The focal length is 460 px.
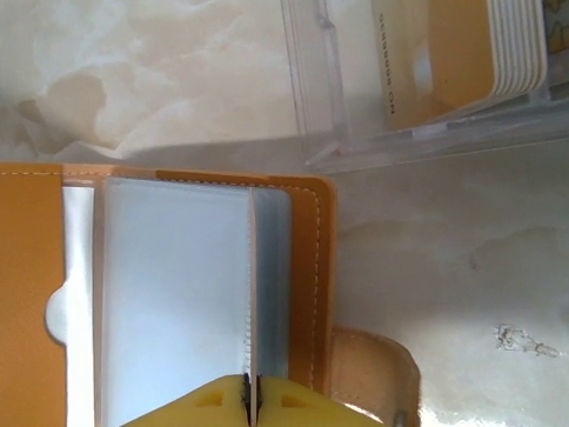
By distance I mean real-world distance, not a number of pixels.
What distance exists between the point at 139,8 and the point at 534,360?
158 mm

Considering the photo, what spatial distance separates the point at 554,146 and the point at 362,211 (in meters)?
0.050

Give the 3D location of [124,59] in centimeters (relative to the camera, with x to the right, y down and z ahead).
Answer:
(-5.4, -5.2, 15.3)

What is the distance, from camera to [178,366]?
132 mm

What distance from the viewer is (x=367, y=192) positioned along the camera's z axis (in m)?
0.135

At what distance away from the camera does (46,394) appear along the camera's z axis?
0.147m

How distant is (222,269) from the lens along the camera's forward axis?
121mm

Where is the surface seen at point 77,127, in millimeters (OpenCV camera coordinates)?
(-74, -31, 161)

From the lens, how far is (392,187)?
133 millimetres

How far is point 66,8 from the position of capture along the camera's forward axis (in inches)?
6.20

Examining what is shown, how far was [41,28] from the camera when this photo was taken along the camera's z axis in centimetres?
16.1

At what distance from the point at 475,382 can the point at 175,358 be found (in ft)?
0.279

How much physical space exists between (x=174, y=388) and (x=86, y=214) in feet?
0.203

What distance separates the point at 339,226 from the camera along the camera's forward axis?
0.138m

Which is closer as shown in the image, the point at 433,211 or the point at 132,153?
the point at 433,211

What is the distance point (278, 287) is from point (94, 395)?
86 mm

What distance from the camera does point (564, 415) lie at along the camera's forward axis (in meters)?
0.125

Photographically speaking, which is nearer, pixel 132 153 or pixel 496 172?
pixel 496 172

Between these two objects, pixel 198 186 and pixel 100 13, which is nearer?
pixel 198 186

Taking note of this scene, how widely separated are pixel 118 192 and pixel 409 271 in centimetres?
8.9

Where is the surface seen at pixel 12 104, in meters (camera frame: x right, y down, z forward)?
(-0.103, -0.041, 0.168)
